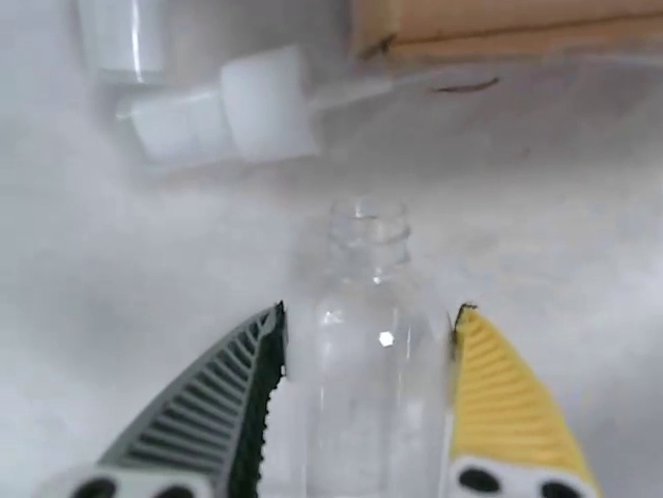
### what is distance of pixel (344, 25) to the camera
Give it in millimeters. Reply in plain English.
The z-distance from the camera to pixel (344, 25) is 120 mm.

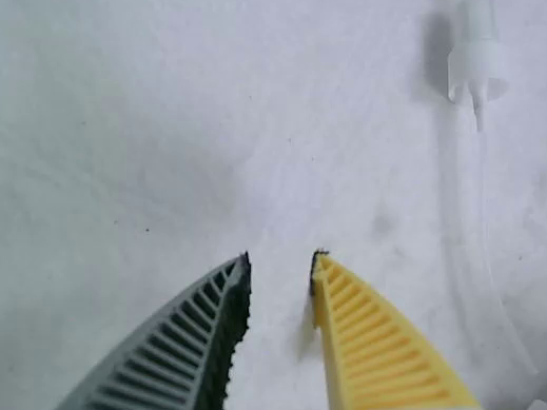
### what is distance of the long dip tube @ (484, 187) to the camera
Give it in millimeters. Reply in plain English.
The z-distance from the camera to the long dip tube @ (484, 187) is 206 mm.

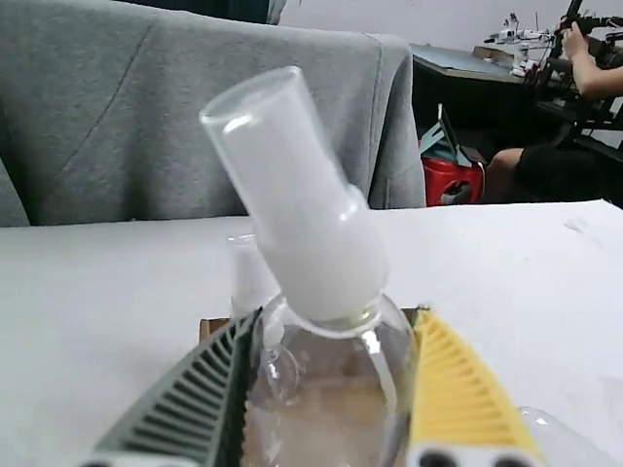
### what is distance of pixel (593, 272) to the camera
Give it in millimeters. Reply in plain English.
The z-distance from the camera to pixel (593, 272) is 514 mm.

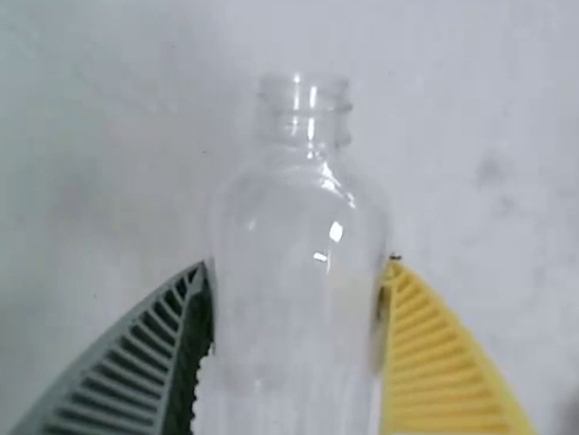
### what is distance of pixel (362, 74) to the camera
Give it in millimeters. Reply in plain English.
The z-distance from the camera to pixel (362, 74) is 210 mm.

